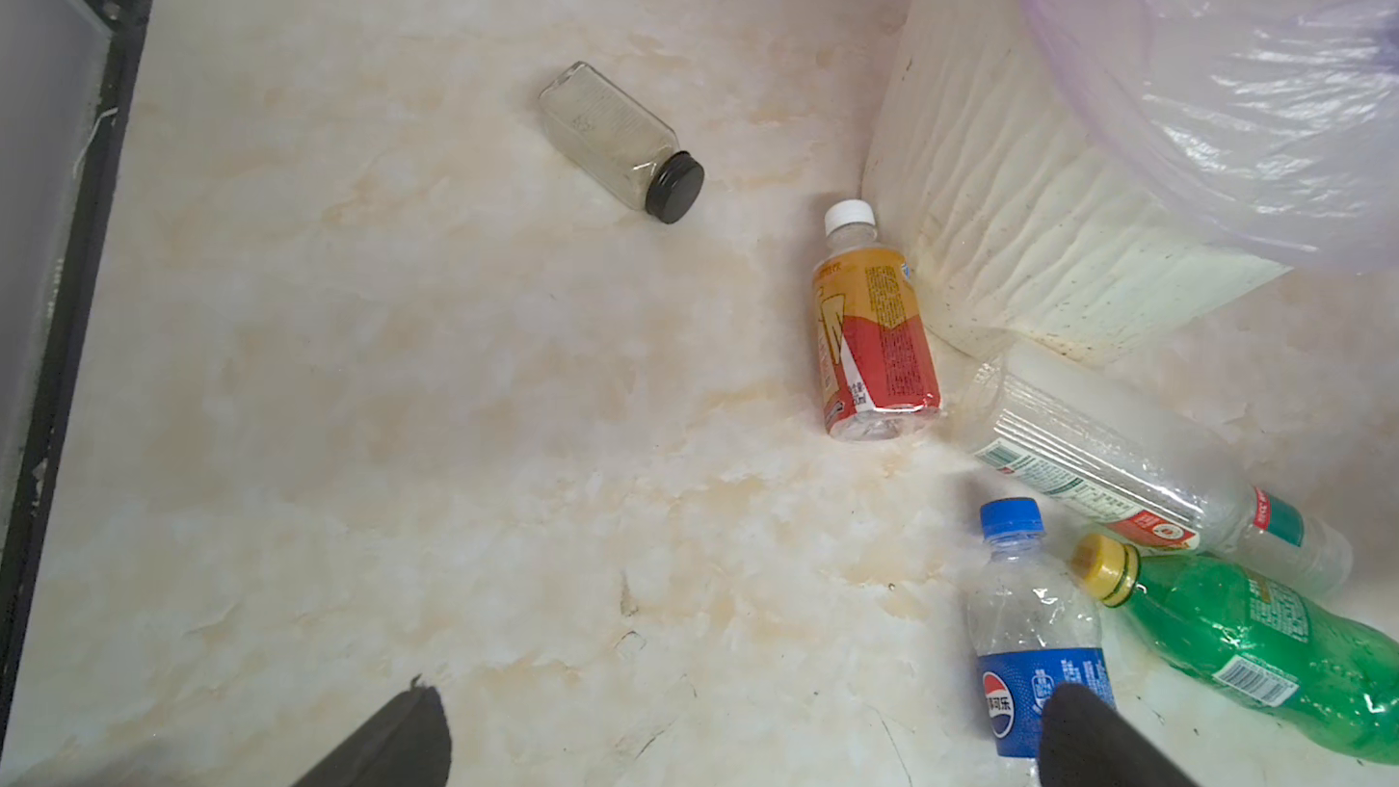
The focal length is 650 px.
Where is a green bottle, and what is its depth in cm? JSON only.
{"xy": [1307, 666], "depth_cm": 29.7}
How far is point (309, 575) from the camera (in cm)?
32.9
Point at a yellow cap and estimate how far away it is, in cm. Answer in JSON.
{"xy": [1102, 558], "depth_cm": 32.2}
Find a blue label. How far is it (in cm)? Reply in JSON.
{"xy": [1018, 678], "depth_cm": 29.5}
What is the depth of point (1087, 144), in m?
0.239
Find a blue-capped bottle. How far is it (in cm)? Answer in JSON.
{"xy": [1031, 617], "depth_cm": 30.2}
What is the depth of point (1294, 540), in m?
0.330
